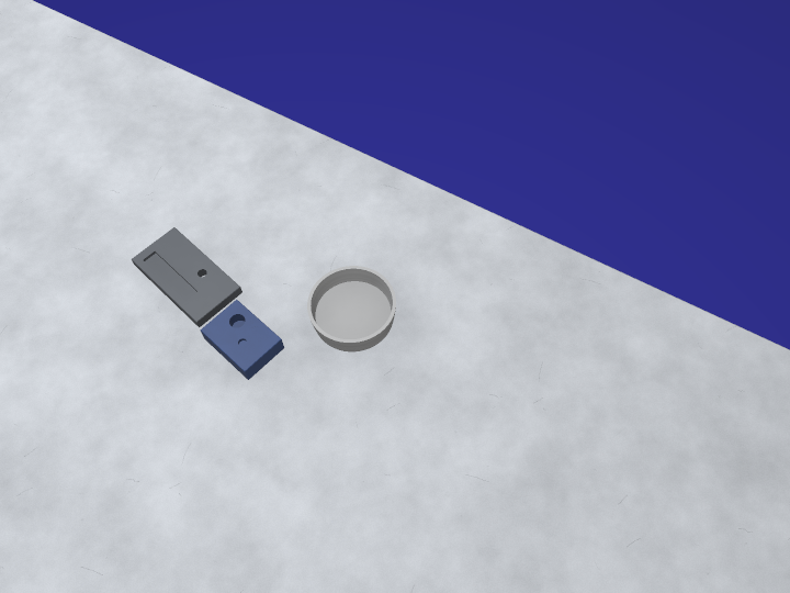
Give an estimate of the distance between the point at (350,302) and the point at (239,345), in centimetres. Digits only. 10.9
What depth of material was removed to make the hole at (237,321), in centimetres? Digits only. 1.2
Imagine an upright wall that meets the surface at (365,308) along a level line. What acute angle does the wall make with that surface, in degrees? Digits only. 90
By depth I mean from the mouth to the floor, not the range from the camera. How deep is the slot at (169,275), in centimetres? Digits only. 0.3
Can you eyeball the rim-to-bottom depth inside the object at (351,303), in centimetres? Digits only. 1.9
